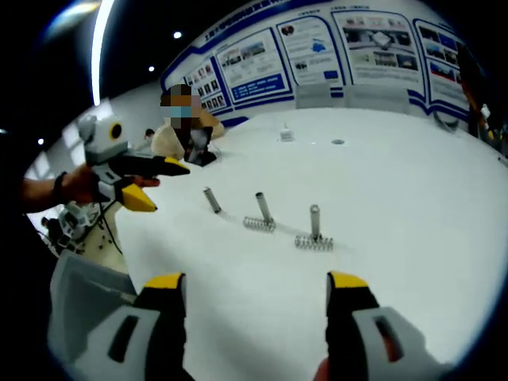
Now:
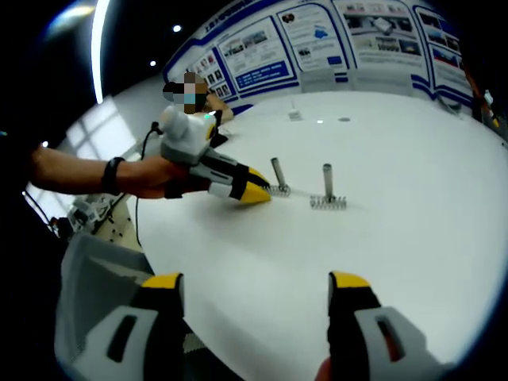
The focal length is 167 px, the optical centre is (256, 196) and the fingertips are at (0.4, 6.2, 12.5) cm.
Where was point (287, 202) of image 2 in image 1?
[272, 238]
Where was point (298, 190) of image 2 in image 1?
[283, 225]
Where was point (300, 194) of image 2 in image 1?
[285, 231]
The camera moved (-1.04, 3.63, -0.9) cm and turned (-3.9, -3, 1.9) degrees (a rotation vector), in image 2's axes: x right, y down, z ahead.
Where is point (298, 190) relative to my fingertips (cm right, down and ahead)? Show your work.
Match in image 1: (283, 225)
Lens distortion: small
Corrected for the turn = (283, 225) rotated by (3.9, 3, -1.9) degrees = (293, 213)
Parallax in y = 213 − 190 = 23 px
Pixels from centre = 213 − 196 = 17 px
Depth = (focal length × move down − pixels from centre × move ahead) / parallax = (167 × 3.63 − 17 × (-0.9)) / 23 = (606.21 − (-15.3)) / 23 = 621.51 / 23 = 27.0 cm
Right of the camera = (x − centre x) × depth / focal length = (298 − 256) × 27.0 / 167 = 6.8 cm
Down from the camera = (y − centre y) × depth / focal length = (190 − 196) × 27.0 / 167 = -1.0 cm
Offset = (right, down, depth) − fingertips = (6.8, -1.0, 27.0) − (0.4, 6.2, 12.5) = (6.4, -7.2, 14.5) cm
Between the fingers? no
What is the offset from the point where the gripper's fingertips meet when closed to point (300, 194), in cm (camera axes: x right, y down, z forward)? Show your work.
Match in image 1: (285, 231)
Lens distortion: small
Corrected for the turn = (285, 231) rotated by (3.9, 3, -1.9) degrees = (295, 218)
Parallax in y = 218 − 194 = 24 px
Pixels from centre = 218 − 196 = 22 px
Depth = (focal length × move down − pixels from centre × move ahead) / parallax = (167 × 3.63 − 22 × (-0.9)) / 24 = (606.21 − (-19.8)) / 24 = 626.01 / 24 = 26.1 cm
Right of the camera = (x − centre x) × depth / focal length = (300 − 256) × 26.1 / 167 = 6.9 cm
Down from the camera = (y − centre y) × depth / focal length = (194 − 196) × 26.1 / 167 = -0.3 cm
Offset = (right, down, depth) − fingertips = (6.9, -0.3, 26.1) − (0.4, 6.2, 12.5) = (6.5, -6.5, 13.6) cm
Between the fingers? no
